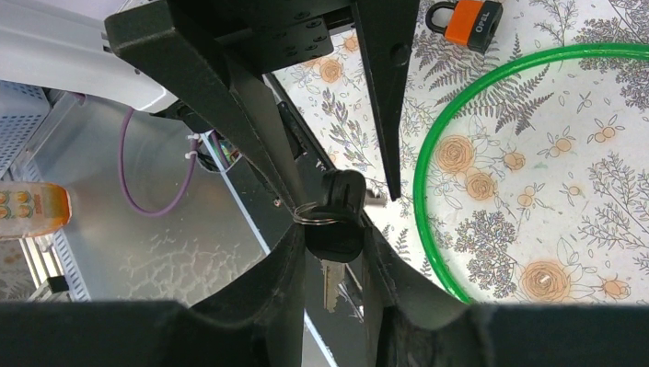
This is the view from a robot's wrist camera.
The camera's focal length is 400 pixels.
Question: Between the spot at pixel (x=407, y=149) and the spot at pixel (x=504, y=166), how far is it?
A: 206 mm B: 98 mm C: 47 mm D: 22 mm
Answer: B

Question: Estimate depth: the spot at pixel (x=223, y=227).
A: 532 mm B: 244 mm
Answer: A

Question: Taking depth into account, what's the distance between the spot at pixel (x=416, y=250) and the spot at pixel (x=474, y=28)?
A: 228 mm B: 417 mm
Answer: A

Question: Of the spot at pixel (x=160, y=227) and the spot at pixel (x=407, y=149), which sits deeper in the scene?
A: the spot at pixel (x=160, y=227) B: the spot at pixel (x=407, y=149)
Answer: A

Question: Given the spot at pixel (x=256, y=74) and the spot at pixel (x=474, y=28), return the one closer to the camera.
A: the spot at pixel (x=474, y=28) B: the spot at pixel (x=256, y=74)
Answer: B

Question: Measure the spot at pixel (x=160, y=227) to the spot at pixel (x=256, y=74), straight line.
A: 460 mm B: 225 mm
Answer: A

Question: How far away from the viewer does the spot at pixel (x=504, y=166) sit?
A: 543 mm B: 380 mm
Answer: B

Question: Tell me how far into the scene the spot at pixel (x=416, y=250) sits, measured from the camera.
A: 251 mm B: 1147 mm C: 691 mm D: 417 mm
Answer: D

